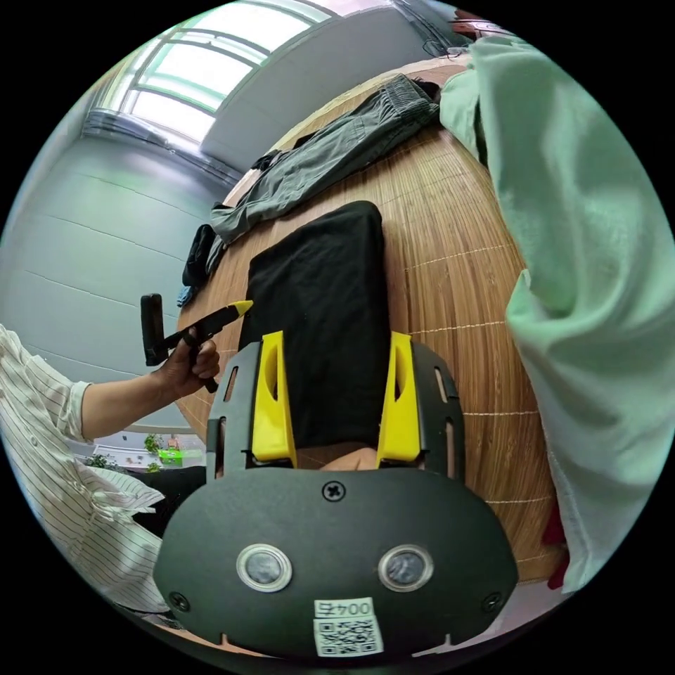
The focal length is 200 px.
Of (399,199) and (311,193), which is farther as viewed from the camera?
(311,193)

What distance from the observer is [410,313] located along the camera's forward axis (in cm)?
16.0

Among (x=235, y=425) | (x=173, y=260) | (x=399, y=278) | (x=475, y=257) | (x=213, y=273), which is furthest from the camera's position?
(x=173, y=260)

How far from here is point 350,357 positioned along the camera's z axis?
0.512 ft

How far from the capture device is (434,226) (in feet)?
0.513

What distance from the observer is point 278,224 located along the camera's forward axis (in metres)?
0.364

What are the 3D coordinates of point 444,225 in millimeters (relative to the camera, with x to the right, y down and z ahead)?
(103, -111, 150)

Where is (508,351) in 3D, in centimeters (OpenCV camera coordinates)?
(11.9, 0.6, 10.4)

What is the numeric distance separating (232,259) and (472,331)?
607mm

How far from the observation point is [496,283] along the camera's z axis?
0.116 m

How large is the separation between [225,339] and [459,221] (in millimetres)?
457

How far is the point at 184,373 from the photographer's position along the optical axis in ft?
0.799

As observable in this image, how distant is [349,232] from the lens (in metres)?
0.180

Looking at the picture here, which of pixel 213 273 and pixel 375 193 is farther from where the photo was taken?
pixel 213 273

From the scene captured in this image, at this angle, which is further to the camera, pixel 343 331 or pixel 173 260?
pixel 173 260

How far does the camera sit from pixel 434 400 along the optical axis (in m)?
0.075

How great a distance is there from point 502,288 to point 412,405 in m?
0.121

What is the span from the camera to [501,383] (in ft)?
0.339

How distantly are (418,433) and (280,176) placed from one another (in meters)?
0.576

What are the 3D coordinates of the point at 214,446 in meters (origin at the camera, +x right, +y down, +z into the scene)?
(-0.046, 0.039, 0.060)

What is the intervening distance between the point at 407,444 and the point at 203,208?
219.8 cm

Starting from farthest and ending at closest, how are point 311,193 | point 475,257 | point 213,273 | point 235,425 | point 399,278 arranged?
1. point 213,273
2. point 311,193
3. point 399,278
4. point 475,257
5. point 235,425

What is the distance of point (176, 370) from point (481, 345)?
0.363 m
